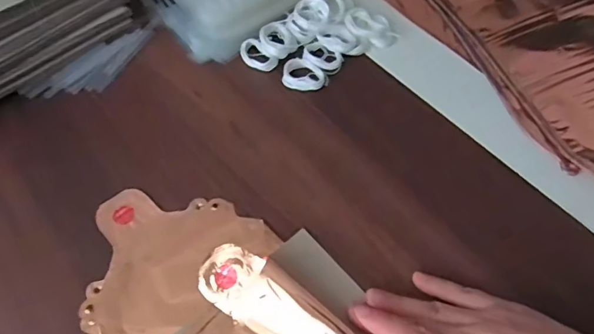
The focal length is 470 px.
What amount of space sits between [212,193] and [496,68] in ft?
0.858

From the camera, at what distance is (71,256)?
0.333 m

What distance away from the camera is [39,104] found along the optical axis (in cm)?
40.6

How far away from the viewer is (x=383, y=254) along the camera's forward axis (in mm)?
329

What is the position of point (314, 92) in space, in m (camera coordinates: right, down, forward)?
(0.015, -0.064, 0.401)

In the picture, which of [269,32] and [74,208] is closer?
[74,208]

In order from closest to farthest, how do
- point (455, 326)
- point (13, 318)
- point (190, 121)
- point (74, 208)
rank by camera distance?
point (455, 326) < point (13, 318) < point (74, 208) < point (190, 121)

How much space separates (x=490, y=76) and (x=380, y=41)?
9.9 cm

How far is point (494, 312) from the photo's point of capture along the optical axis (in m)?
0.285

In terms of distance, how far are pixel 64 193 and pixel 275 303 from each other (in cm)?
18.3

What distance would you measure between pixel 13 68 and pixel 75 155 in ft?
0.331

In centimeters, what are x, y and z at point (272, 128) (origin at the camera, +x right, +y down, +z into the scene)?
(-2.0, -3.2, 38.6)

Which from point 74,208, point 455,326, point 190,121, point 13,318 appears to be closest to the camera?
point 455,326

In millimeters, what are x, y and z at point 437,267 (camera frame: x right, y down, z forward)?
(96, 69, 321)

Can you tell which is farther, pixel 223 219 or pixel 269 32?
pixel 269 32

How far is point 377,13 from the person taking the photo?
44.2 cm

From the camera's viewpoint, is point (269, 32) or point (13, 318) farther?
point (269, 32)

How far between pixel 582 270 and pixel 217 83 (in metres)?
0.313

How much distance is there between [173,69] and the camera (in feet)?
1.390

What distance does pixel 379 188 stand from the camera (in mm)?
356

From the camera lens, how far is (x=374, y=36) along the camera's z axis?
423 millimetres

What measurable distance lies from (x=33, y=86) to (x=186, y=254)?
0.707ft

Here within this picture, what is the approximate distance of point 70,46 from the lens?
42.1 cm
